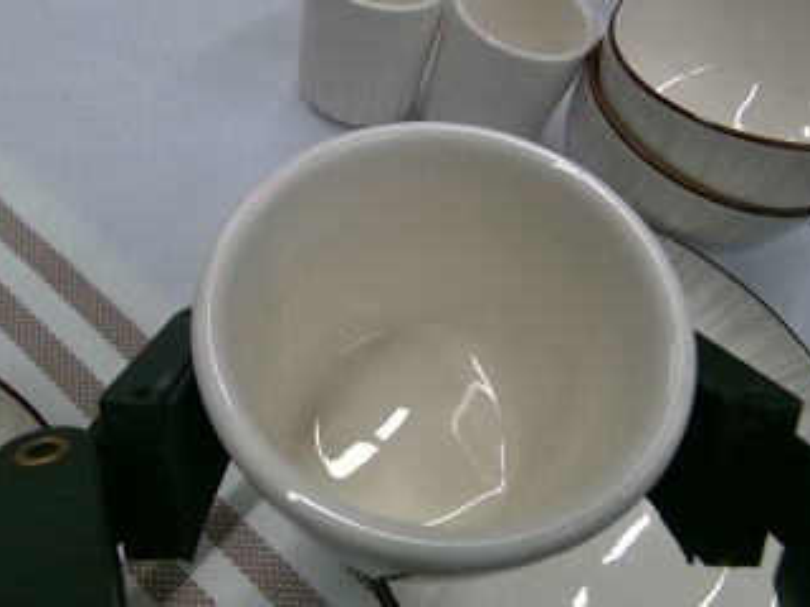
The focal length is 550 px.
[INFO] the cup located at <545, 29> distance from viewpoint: 25.1 cm.
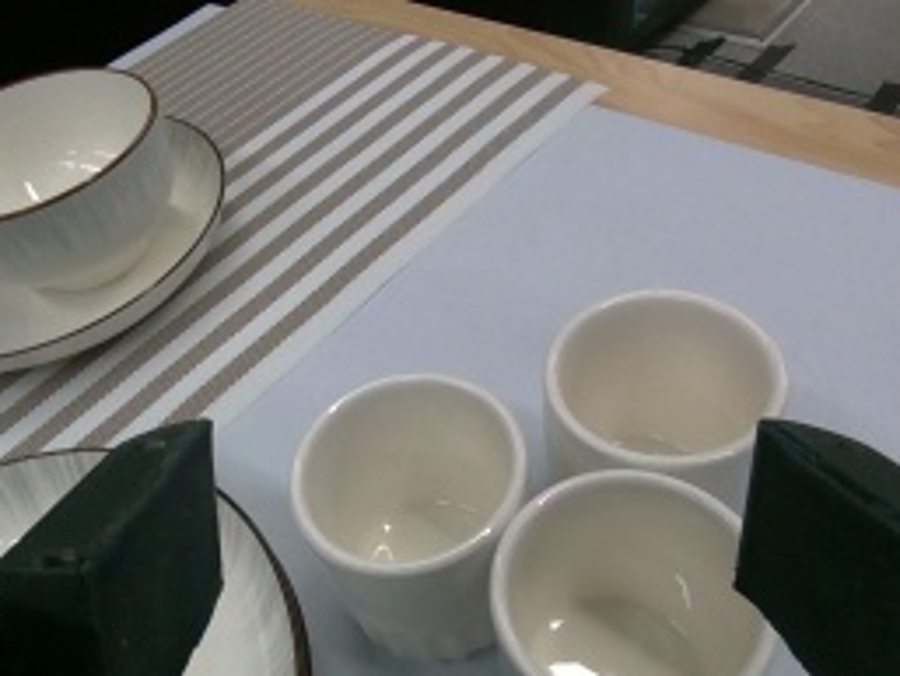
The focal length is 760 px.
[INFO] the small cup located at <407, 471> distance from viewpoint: 24.4 cm.
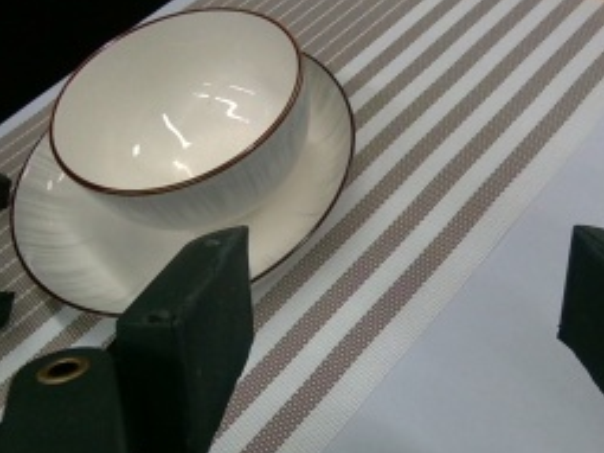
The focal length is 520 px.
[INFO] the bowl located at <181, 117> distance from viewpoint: 26.7 cm.
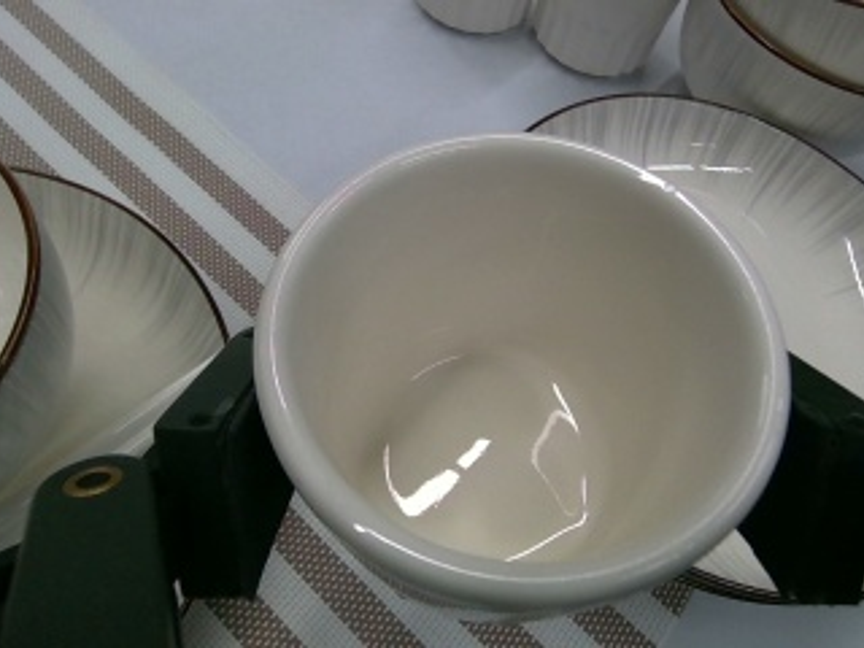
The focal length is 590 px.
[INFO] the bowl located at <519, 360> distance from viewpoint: 12.1 cm.
